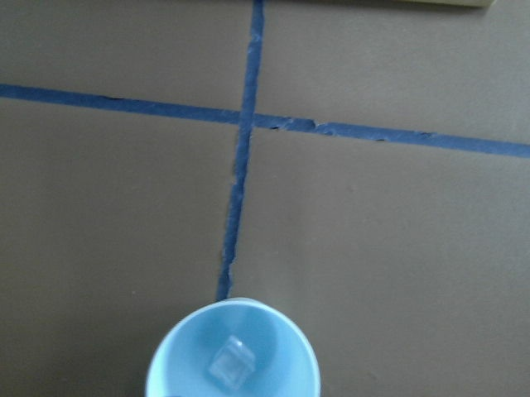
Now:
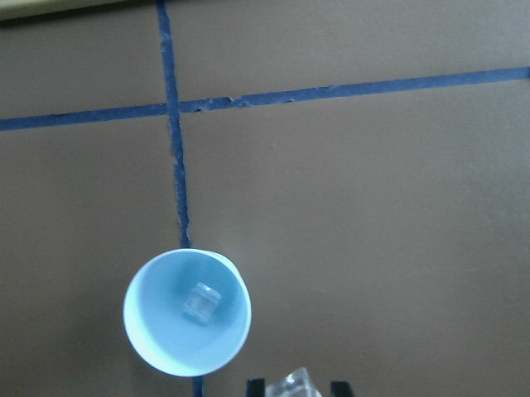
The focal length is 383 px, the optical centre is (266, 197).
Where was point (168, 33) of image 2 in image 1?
[260, 34]
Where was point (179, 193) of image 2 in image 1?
[231, 219]
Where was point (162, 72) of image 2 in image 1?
[242, 76]
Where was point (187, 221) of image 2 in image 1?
[233, 255]
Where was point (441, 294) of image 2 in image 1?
out of view
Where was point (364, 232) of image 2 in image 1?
[444, 315]
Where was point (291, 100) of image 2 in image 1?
[385, 139]
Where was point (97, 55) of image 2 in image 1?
[171, 41]
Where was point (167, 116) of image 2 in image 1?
[238, 126]
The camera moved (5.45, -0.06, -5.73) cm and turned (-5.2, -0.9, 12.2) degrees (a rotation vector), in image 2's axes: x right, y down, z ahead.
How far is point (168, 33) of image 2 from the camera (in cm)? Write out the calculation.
In image 1: (260, 34)
Lens distortion: small
Corrected for the turn = (260, 34) rotated by (5.2, 0.9, -12.2) degrees = (226, -4)
Disparity in x = 226 - 168 = 58 px
Pixels from centre = 226 - 266 = -40 px
Depth = (focal length × move right - pixels from centre × move ahead) / disparity = (383 × 5.45 - (-40) × (-5.73)) / 58 = (2087.35 - 229.2) / 58 = 1858.15 / 58 = 32.0 cm
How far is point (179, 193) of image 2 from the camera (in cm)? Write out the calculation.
In image 1: (231, 219)
Lens distortion: small
Corrected for the turn = (231, 219) rotated by (5.2, 0.9, -12.2) degrees = (239, 191)
Disparity in x = 239 - 179 = 60 px
Pixels from centre = 239 - 266 = -27 px
Depth = (focal length × move right - pixels from centre × move ahead) / disparity = (383 × 5.45 - (-27) × (-5.73)) / 60 = (2087.35 - 154.71) / 60 = 1932.64 / 60 = 32.2 cm
